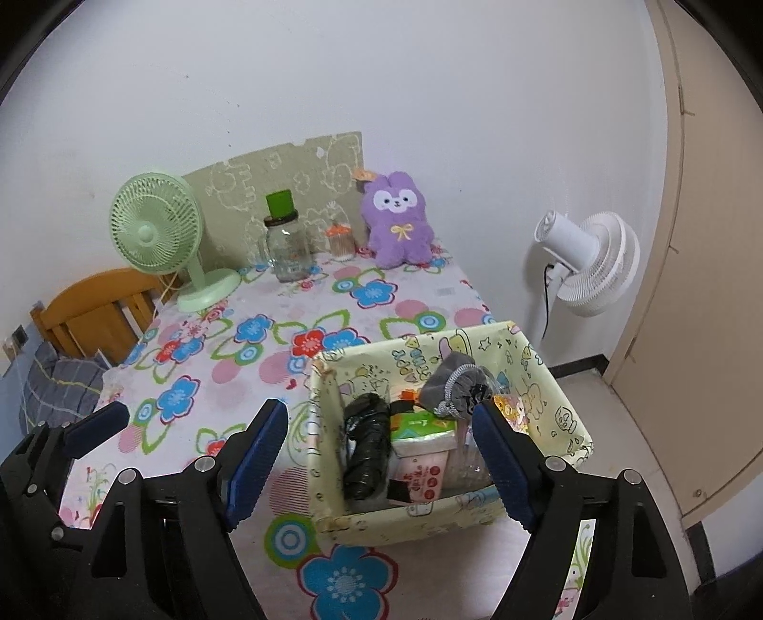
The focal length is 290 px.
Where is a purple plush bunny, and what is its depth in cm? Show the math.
Position in the image: (393, 205)
Edge pixels: (368, 226), (425, 214)
Size in the image = √((425 − 368)² + (226 − 214)²) = 58 px
True size ≈ 12.0 cm
Distance = focal length × true size ÷ size in the image = 290 × 12.0 ÷ 58 = 60.0 cm
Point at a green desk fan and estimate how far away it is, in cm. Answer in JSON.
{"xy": [155, 218], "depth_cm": 38.4}
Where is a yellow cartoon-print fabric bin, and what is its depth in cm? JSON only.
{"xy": [387, 366], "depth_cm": 26.9}
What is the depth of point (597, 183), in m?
0.627
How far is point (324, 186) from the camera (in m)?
0.614
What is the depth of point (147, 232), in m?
0.389
